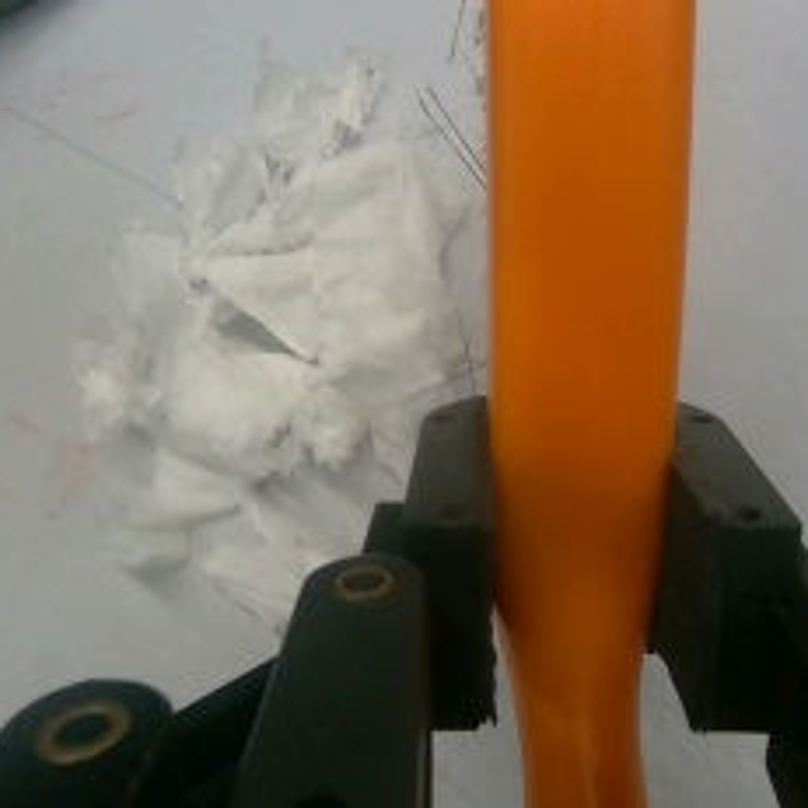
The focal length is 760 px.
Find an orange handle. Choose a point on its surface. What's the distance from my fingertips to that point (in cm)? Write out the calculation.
Where the fingertips would meet: pixel (559, 463), depth ≈ 11.2 cm
Orange handle: pixel (589, 57), depth ≈ 7.8 cm
Forward = object depth − fingertip depth = 7.8 − 11.2 = -3.4 cm
Right of the fingertips ≈ 0.1 cm
Down from the fingertips ≈ -4.4 cm
Total distance = √(forward² + right² + down²) = √((-3.4)² + 0.1² + (-4.4)²) = 5.6 cm
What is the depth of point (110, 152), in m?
0.286
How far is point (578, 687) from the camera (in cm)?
9.3
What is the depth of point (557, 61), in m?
0.079
